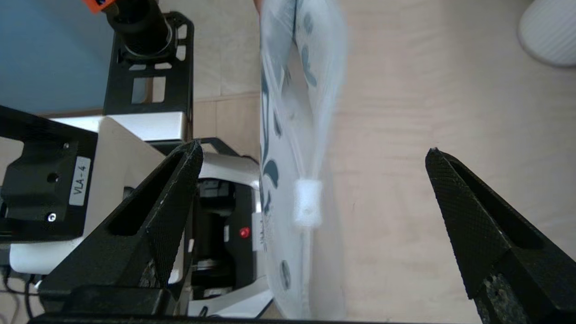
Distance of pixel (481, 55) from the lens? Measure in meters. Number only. 0.353
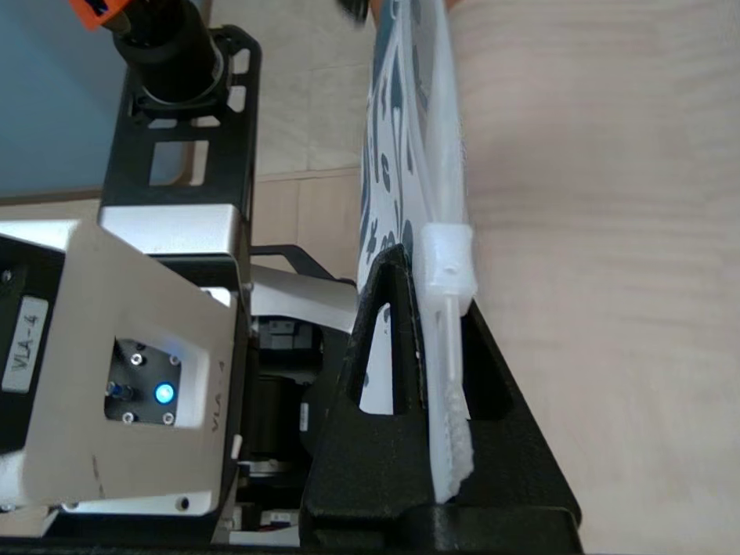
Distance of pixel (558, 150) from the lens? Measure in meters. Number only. 0.304
